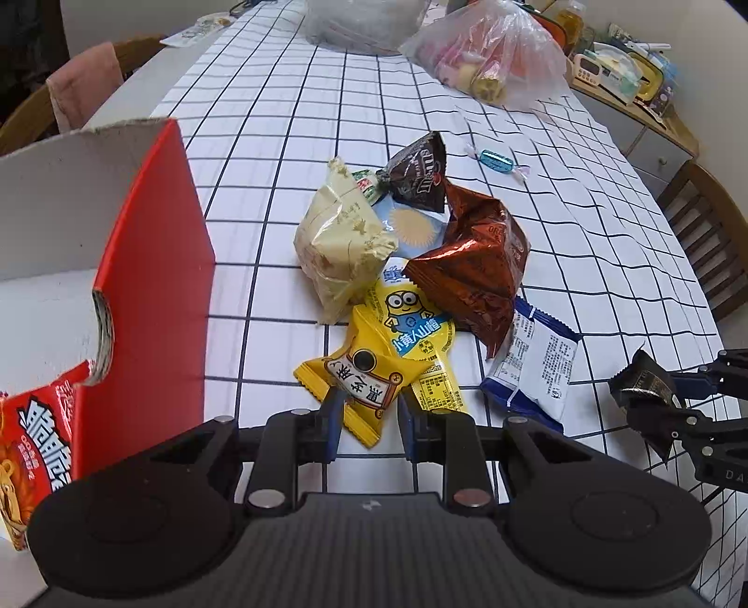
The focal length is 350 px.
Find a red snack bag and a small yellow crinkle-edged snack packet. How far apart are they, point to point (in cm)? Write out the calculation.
Red snack bag: at (471, 277), depth ≈ 18.6 cm
Small yellow crinkle-edged snack packet: at (344, 245), depth ≈ 16.5 cm
Offset across the image ≈ 6.9 cm
Depth offset = 18.6 − 16.5 = 2.1 cm
Straight-line distance = √(offset across the image² + depth offset²) = √(6.9² + 2.1²) = 7.2 cm
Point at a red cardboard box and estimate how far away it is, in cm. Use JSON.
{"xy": [102, 216], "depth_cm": 15.8}
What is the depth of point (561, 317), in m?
0.238
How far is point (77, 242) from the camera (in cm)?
16.9
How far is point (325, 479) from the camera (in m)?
0.163
